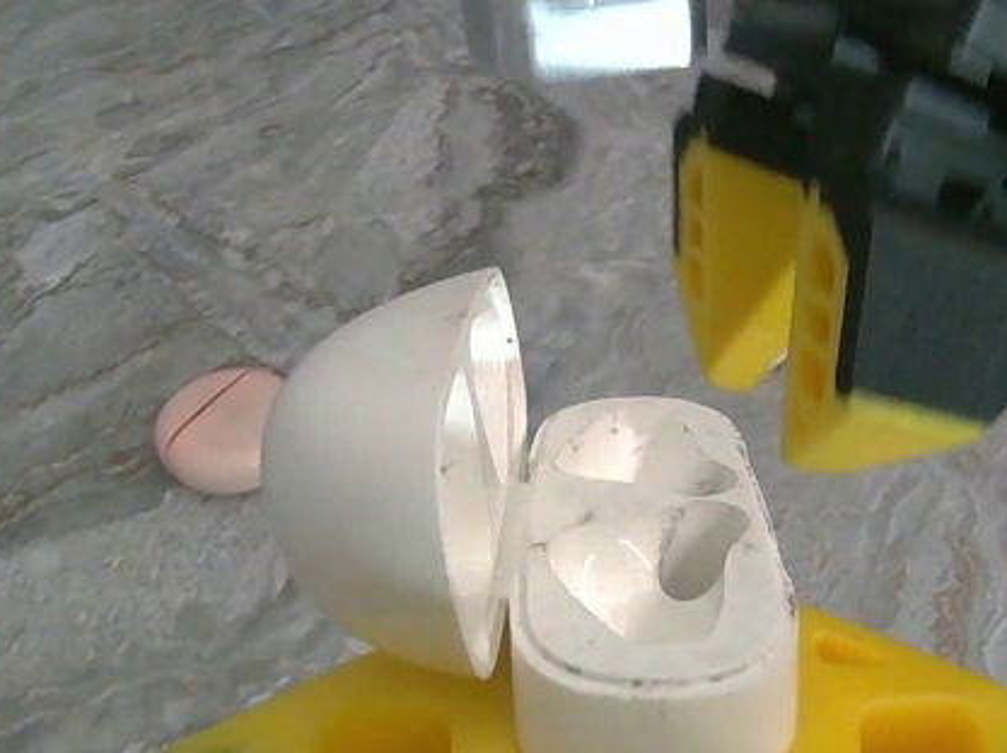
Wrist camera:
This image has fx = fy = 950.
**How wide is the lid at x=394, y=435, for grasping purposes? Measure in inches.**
0.6 in

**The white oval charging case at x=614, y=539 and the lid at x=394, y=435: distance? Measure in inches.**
0.6 in

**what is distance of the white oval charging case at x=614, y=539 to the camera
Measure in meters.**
0.061 m

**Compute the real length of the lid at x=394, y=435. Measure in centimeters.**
2.4 cm

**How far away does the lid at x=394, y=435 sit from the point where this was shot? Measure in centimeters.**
5.8 cm

